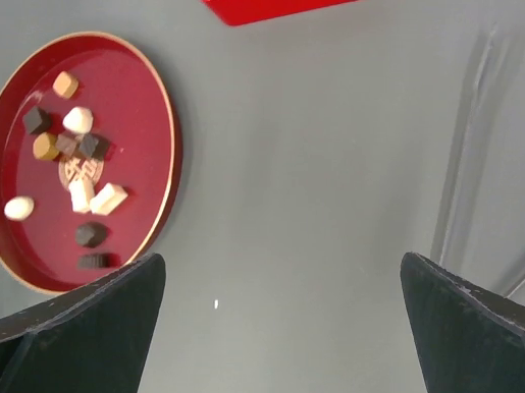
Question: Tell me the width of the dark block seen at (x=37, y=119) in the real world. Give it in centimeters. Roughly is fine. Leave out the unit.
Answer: 3

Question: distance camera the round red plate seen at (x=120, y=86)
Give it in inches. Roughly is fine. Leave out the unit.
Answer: 18

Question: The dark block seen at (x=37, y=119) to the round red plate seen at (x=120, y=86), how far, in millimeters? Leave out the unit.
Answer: 117

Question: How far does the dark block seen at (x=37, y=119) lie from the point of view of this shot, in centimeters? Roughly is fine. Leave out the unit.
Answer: 48

